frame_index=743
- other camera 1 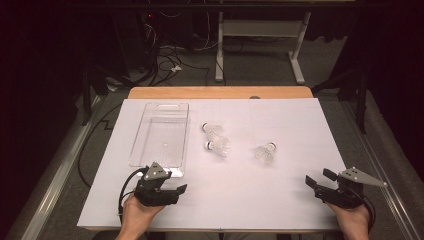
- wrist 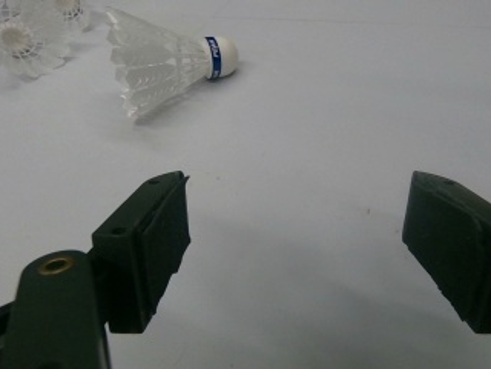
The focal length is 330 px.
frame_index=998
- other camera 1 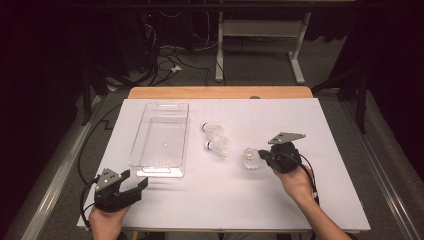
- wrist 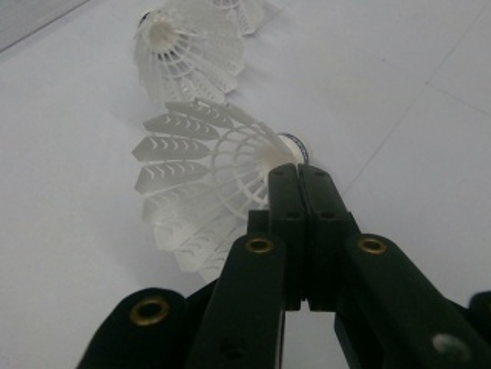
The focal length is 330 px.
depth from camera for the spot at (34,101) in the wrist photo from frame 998 0.220 metres.
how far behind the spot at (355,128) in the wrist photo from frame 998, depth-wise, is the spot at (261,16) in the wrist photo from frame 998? 0.051 metres.
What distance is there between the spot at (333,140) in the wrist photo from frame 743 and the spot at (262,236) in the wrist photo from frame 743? 0.066 metres.
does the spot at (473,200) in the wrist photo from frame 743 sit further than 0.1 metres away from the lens No.
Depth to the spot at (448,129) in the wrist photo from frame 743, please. 0.161 metres.
